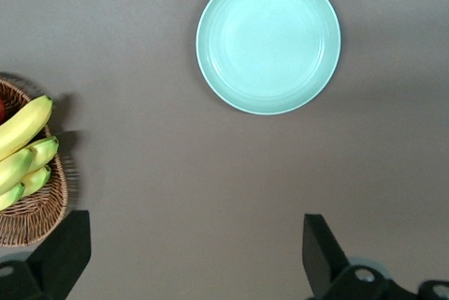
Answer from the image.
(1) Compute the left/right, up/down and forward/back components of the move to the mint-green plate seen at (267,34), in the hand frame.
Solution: The fingertips need to go 7.8 cm to the right, 12.0 cm up and 36.3 cm forward.
